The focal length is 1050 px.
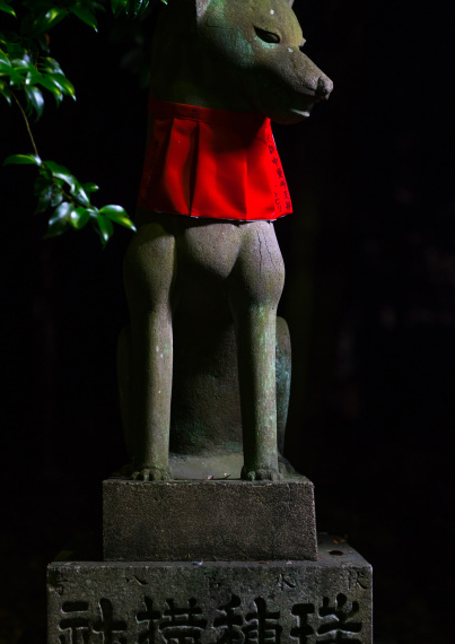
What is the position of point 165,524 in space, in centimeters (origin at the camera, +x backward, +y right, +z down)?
(-302, -18, 58)

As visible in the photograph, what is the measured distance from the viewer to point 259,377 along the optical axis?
3.12 metres

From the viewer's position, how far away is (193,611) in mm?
2958

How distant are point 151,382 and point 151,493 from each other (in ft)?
1.06

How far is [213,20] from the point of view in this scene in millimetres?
3062

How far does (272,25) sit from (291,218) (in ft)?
4.75

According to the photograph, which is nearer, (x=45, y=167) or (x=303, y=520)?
(x=45, y=167)

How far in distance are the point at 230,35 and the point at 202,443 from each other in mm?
1278

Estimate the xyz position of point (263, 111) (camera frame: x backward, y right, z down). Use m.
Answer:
(-3.13, 0.11, -0.63)

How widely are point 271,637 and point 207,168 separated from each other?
1365 millimetres

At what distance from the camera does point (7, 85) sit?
8.74ft

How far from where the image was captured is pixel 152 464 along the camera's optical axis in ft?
10.1

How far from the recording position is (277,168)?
10.9 feet

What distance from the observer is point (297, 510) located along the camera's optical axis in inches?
120

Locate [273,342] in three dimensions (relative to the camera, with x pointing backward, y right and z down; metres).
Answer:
(-3.18, 0.14, 0.06)

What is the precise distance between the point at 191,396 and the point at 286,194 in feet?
2.33

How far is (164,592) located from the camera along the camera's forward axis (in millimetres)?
2955

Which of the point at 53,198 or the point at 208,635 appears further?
the point at 208,635

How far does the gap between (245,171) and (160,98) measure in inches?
13.3

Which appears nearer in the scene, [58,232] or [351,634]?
[58,232]

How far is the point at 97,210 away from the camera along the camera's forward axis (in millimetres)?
2415
